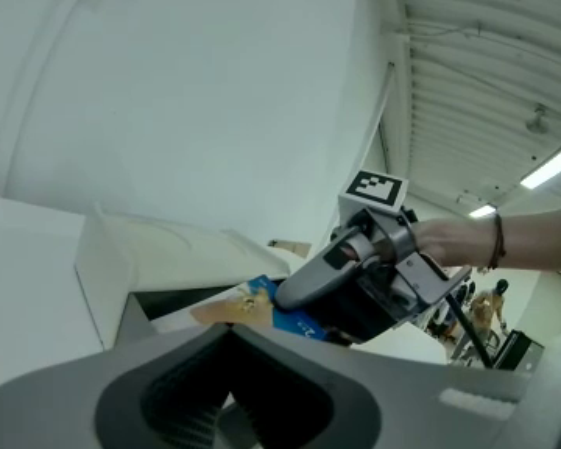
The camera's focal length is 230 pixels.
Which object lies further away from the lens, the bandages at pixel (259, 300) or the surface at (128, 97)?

Probably the surface at (128, 97).

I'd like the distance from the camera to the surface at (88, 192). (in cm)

Around 39.5 centimeters.

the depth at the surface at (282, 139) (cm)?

About 94.2 centimeters.

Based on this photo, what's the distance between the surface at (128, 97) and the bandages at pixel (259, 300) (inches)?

They're about 19.1 inches apart.

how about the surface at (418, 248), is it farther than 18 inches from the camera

No

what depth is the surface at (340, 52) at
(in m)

1.067 meters.

